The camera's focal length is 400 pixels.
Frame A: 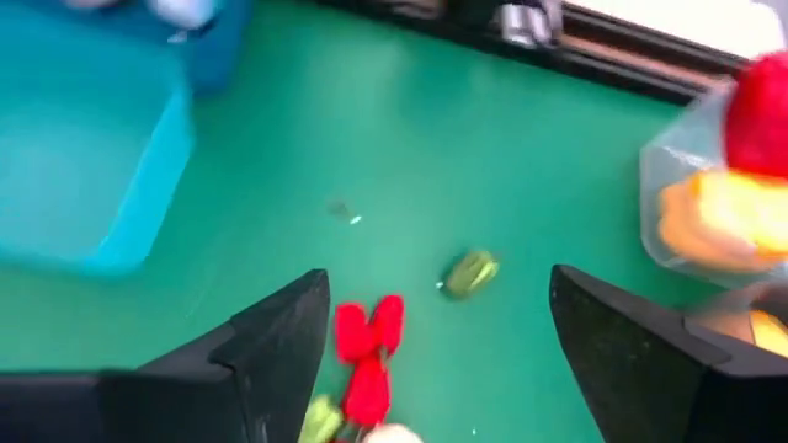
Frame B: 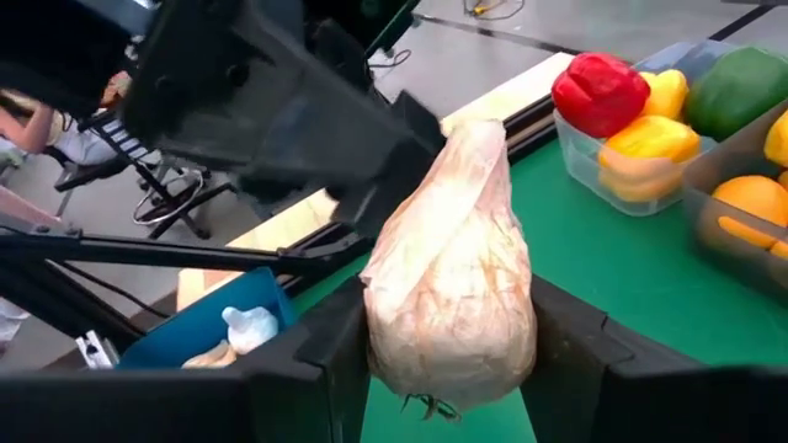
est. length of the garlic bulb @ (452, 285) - 5.9 centimetres.
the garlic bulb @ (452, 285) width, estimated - 3.9 centimetres.
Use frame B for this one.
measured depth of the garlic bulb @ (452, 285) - 8.1 centimetres.
